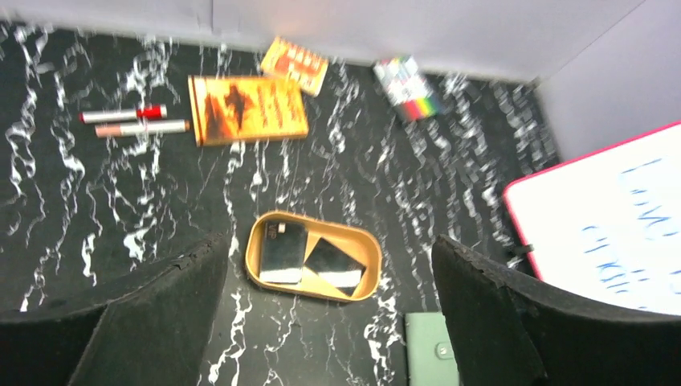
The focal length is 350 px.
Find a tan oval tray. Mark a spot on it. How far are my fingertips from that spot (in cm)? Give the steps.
Where the fingertips would meet: at (328, 237), depth ≈ 14.9 cm
Tan oval tray: at (358, 243), depth ≈ 53.8 cm
Ahead = object depth - fingertip depth = 53.8 - 14.9 = 38.9 cm
Right of the fingertips ≈ 4.0 cm
Down from the fingertips ≈ 5.4 cm
Total distance = √(ahead² + right² + down²) = √(38.9² + 4.0² + 5.4²) = 39.5 cm
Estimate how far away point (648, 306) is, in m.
0.531
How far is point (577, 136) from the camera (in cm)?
79.1
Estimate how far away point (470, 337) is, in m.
0.105
